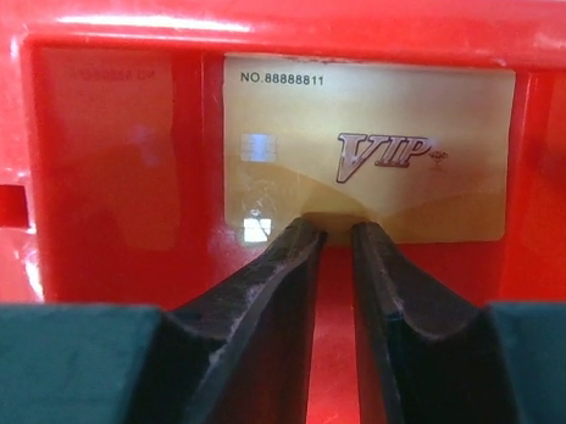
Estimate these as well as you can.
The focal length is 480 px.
**What is the separation between the fingertips and the tan-gold card at (338, 144)?**
2.8 centimetres

